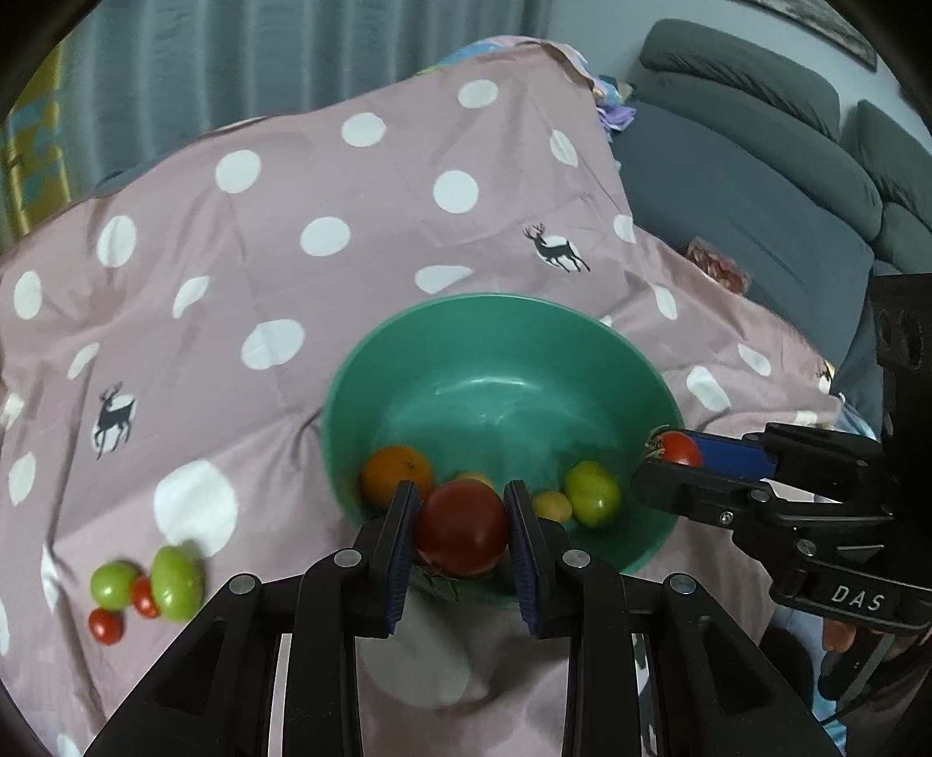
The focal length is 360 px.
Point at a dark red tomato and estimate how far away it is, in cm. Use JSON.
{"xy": [461, 532], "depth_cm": 9.7}
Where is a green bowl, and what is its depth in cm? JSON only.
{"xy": [506, 387], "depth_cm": 28.3}
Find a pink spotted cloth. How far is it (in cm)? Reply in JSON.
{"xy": [218, 290], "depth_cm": 34.7}
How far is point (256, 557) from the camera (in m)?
0.19
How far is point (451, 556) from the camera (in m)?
0.10
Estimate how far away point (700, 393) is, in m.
0.33
